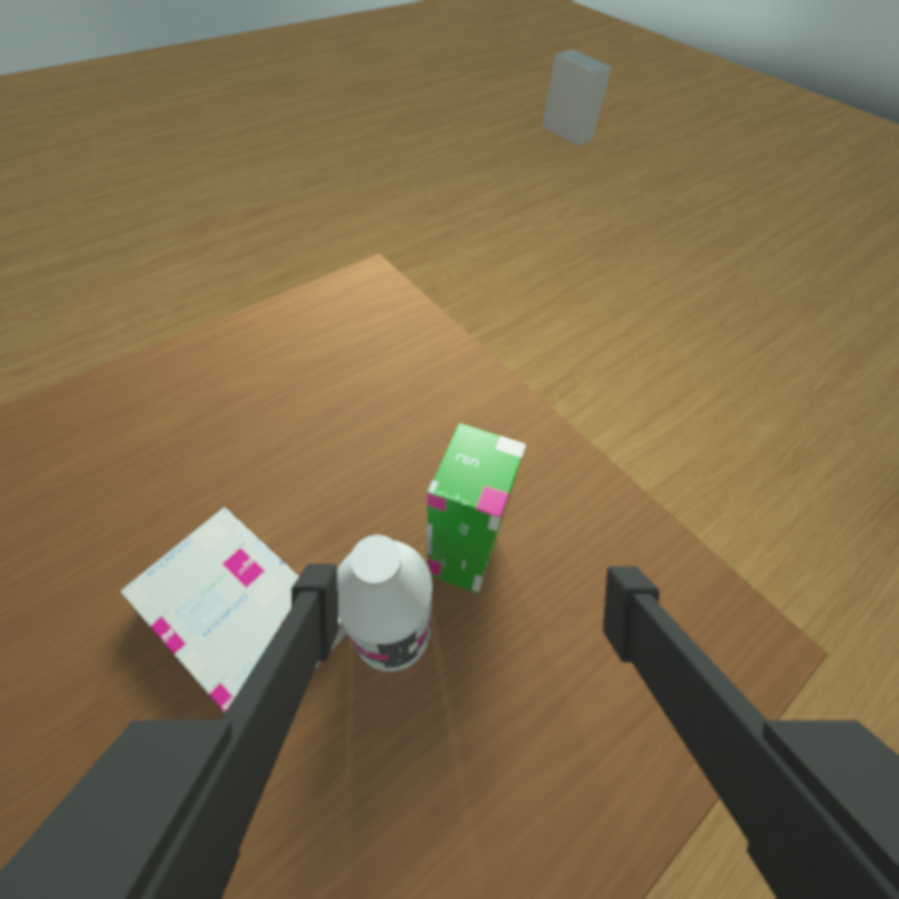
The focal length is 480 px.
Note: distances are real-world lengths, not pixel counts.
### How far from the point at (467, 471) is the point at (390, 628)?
117 mm

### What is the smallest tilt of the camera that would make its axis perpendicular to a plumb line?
56°

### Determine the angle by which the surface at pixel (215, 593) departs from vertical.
90°

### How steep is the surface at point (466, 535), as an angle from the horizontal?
90°

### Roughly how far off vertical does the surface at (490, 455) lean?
90°

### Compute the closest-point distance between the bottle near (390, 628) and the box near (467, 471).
26 mm

